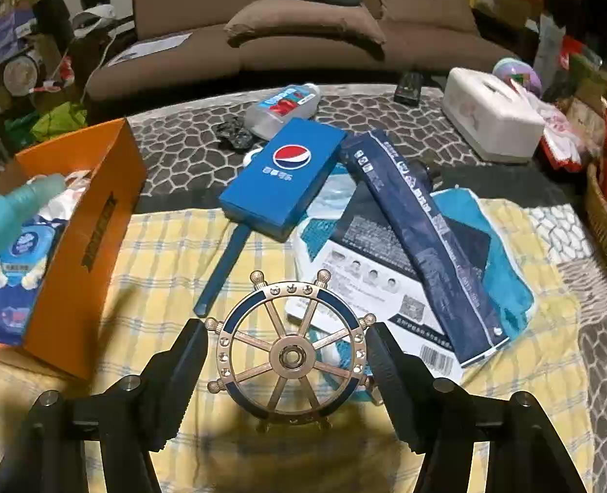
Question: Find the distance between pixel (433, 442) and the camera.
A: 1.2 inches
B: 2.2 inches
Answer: B: 2.2 inches

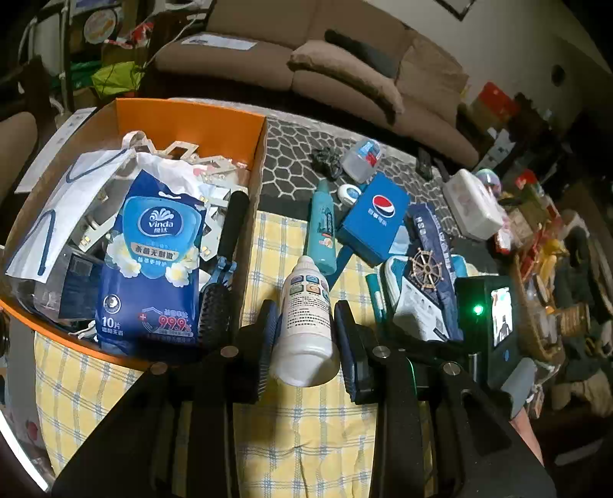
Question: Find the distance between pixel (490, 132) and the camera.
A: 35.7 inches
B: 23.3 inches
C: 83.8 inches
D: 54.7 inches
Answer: D: 54.7 inches

